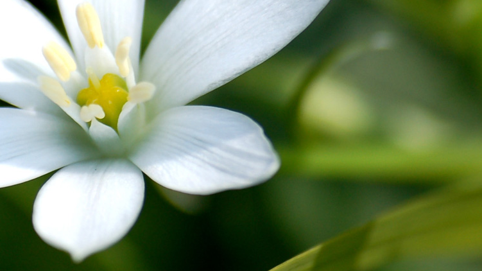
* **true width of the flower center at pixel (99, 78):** 8 mm
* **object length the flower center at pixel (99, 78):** 11 mm
